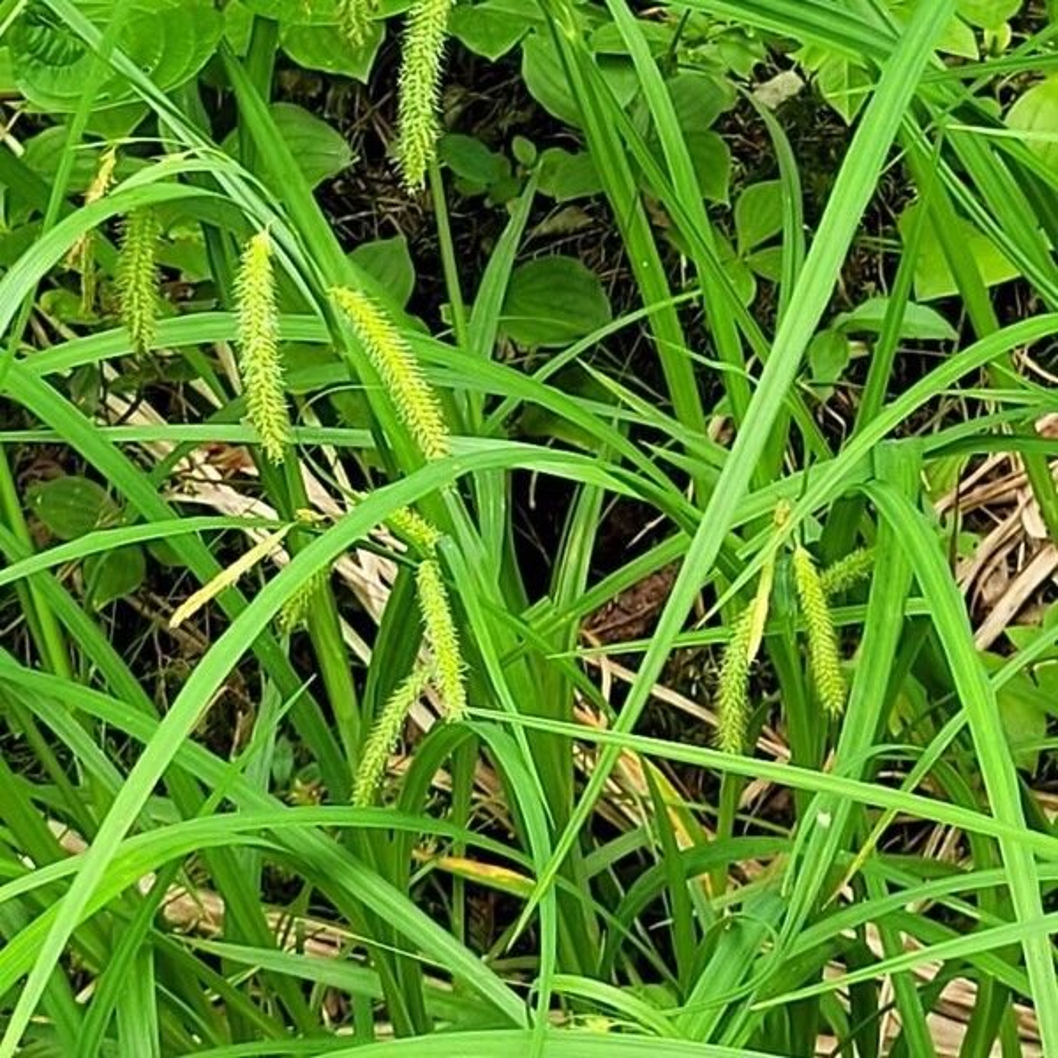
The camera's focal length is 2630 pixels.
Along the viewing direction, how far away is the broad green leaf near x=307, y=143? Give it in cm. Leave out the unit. 56.8
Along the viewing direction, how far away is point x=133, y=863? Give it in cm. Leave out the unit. 37.0
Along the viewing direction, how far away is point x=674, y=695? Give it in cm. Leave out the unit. 64.8
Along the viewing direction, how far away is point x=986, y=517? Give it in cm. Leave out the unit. 68.7
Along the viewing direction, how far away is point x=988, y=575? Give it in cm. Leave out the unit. 67.0
